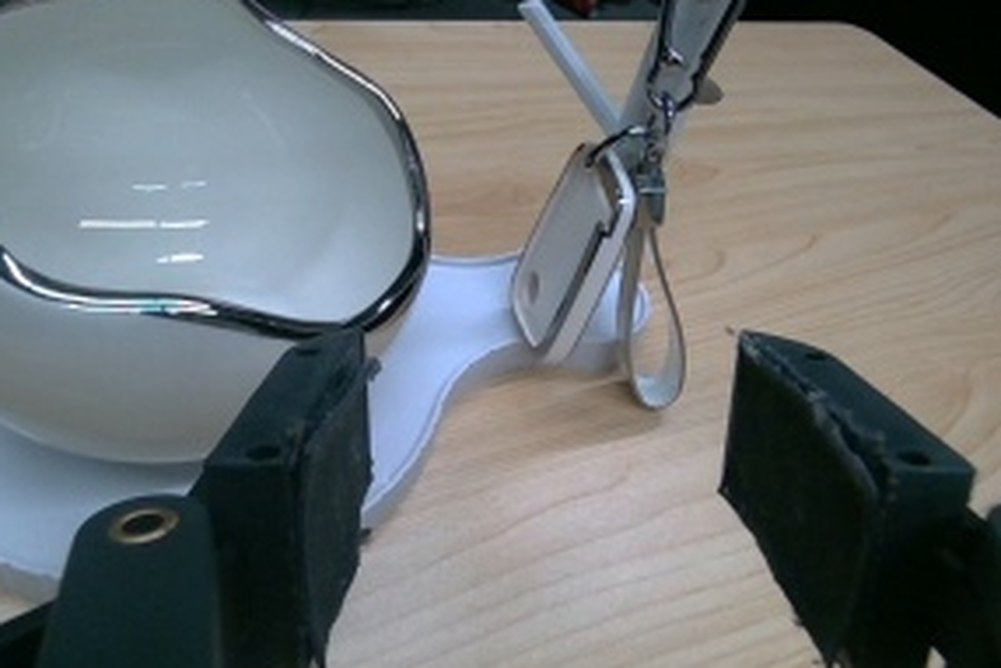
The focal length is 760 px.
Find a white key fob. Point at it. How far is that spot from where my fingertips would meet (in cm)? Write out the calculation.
Where the fingertips would meet: at (541, 397), depth ~ 11.4 cm
White key fob: at (575, 246), depth ~ 24.2 cm
Forward = object depth - fingertip depth = 24.2 - 11.4 = 12.8 cm
Right of the fingertips ~ 2.2 cm
Down from the fingertips ~ -3.9 cm
Total distance = sqrt(forward**2 + right**2 + down**2) = sqrt(12.8**2 + 2.2**2 + (-3.9)**2) = 13.6 cm
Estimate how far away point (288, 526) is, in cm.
7.2
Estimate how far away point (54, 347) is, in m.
0.148
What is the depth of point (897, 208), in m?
0.426
